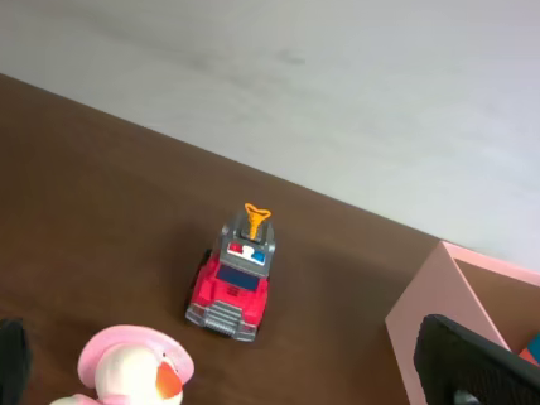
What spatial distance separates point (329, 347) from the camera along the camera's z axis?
1.198 ft

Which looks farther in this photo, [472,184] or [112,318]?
[472,184]

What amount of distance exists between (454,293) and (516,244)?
1.265ft

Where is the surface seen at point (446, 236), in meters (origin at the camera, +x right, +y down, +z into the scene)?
(0.268, 0.052, 0.662)

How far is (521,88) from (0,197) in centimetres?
62.6

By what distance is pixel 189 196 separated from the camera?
496mm

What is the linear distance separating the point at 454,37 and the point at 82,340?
0.540 meters

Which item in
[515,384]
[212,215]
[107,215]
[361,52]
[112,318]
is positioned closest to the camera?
[515,384]

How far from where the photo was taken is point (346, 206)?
639 mm

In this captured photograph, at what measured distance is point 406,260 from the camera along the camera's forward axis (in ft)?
1.836

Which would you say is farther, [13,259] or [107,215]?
[107,215]

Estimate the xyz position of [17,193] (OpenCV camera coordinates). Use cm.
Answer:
(-25.0, -0.9, 37.9)

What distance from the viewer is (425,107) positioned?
577mm

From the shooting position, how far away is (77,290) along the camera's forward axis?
309 millimetres

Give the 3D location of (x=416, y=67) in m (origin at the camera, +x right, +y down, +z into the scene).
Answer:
(0.191, -0.177, 0.555)

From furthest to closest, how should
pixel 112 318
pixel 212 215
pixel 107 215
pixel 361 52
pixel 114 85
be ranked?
pixel 114 85 → pixel 361 52 → pixel 212 215 → pixel 107 215 → pixel 112 318

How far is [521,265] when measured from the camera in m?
0.672

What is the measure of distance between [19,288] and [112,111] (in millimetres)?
394

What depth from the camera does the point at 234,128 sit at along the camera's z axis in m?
0.614

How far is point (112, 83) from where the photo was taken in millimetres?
600

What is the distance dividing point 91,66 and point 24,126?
0.154 m

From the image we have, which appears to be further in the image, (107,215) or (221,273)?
(107,215)

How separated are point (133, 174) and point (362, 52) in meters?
0.339
